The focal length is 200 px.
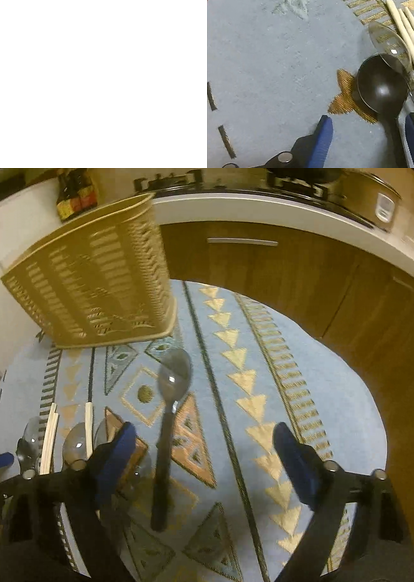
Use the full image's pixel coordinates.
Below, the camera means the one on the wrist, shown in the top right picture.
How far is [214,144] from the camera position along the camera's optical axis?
143mm

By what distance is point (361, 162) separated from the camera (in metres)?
0.12

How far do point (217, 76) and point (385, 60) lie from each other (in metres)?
0.14

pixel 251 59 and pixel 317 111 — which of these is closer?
pixel 317 111

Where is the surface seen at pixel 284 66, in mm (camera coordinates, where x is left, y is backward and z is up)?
(21, -155, 14)

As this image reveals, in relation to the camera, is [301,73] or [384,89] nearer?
[384,89]

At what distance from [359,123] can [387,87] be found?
0.104 feet

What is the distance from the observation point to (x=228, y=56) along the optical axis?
16.7 centimetres

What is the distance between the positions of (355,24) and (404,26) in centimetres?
4.3

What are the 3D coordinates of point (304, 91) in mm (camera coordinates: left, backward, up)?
(5, -146, -6)

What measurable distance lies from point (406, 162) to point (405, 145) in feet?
0.04

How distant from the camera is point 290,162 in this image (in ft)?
0.27

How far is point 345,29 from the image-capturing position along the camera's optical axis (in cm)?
15.8

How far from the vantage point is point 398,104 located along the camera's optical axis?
12.1 centimetres

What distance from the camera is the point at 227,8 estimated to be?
7.43 inches

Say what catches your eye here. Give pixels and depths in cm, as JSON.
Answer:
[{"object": "black spoon", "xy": [382, 84], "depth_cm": 12.2}]

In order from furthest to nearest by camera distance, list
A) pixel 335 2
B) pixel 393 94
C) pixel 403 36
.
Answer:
pixel 335 2
pixel 403 36
pixel 393 94

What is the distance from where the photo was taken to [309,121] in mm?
138
